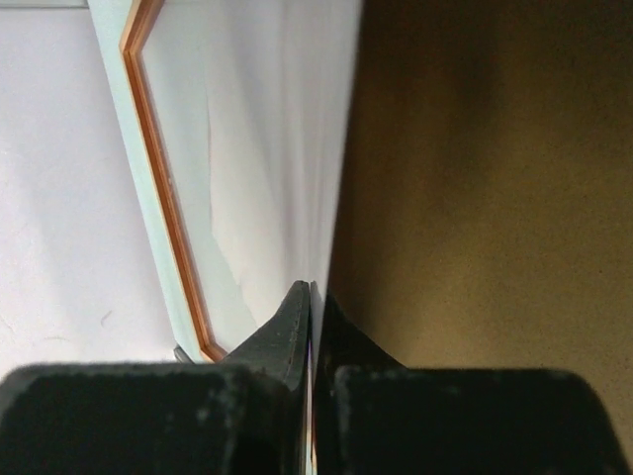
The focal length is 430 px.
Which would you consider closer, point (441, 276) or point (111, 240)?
point (441, 276)

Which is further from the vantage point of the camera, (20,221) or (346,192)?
(20,221)

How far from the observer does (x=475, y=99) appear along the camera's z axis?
14.8cm

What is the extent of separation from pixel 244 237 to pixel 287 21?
0.638 ft

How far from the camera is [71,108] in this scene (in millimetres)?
807

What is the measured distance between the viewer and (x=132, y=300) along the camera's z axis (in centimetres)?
89.9

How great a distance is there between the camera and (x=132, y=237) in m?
0.887

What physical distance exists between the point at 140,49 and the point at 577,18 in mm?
520

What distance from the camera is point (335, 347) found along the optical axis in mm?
86

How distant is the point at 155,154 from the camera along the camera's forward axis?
0.564 meters

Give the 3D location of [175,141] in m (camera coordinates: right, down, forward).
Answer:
(-0.164, -0.112, 0.493)

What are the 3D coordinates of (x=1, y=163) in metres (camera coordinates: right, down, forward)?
(-0.570, -0.133, 0.758)

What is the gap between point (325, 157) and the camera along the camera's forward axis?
0.236 meters

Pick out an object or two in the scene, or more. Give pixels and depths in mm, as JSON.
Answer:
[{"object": "frame rail", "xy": [162, 197], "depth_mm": 577}, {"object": "board", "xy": [533, 197], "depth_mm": 139}]

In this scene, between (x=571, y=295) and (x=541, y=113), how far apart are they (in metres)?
0.059

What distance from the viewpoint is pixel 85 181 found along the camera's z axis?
831mm

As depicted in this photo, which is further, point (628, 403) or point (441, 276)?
point (441, 276)

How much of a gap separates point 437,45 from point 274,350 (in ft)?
0.421
